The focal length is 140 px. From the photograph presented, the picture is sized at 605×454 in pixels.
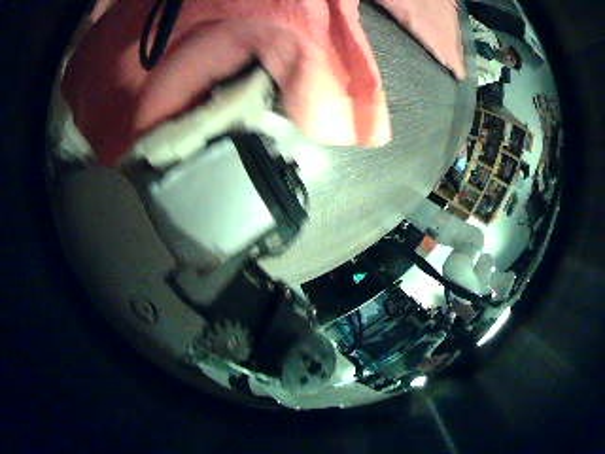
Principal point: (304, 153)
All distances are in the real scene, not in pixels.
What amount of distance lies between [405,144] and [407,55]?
3.42 inches

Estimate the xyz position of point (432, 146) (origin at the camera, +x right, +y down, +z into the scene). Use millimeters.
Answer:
(194, -10, 171)

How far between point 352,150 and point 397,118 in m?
0.056

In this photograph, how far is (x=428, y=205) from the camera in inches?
12.78

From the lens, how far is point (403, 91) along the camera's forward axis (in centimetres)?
10.2

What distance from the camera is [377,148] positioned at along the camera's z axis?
11.1cm

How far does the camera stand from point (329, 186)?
104mm

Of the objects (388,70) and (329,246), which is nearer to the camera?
(388,70)

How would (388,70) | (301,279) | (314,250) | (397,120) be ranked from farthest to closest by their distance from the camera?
(301,279) → (314,250) → (397,120) → (388,70)

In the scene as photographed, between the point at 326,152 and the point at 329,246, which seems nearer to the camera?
the point at 326,152

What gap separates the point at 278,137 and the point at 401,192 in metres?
0.186

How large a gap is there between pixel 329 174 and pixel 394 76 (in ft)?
0.303

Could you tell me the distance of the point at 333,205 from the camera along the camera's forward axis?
0.375 ft

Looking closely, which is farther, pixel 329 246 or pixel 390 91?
pixel 329 246

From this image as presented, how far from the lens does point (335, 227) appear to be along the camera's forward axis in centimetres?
13.0

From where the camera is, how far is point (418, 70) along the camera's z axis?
103 mm

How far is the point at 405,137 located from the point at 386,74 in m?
0.069

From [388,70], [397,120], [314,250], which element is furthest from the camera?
[314,250]

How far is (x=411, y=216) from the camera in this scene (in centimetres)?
34.7

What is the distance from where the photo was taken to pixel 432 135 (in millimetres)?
158

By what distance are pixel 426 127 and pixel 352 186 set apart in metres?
0.129

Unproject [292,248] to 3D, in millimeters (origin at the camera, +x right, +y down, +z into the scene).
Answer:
(-12, 88, 116)

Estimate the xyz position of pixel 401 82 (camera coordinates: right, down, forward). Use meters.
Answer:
(0.081, -0.060, 0.097)
